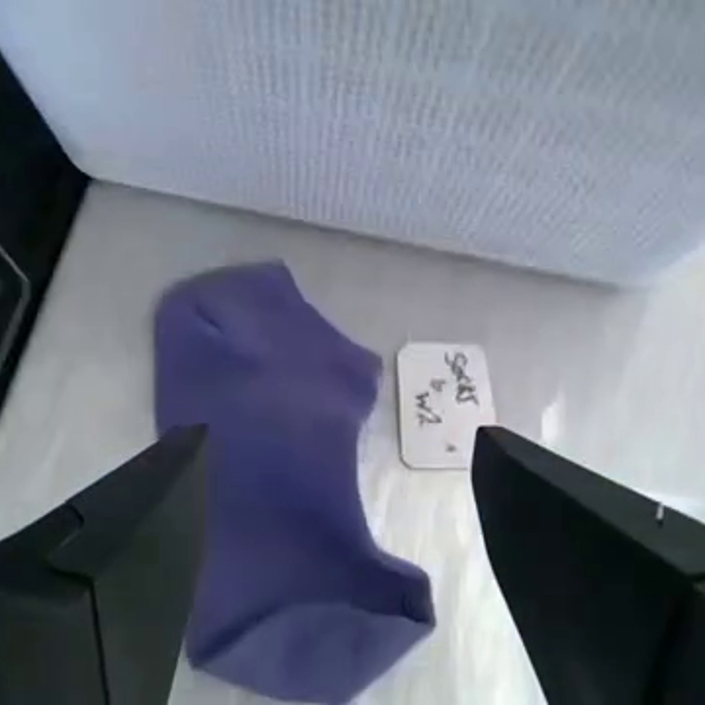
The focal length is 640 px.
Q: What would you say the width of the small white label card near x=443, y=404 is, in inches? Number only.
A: 1.4
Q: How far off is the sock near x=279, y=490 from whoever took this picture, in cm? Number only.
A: 21.8
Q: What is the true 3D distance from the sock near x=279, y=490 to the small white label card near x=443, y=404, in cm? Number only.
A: 7.5
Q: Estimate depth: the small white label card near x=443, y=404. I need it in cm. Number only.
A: 24.7
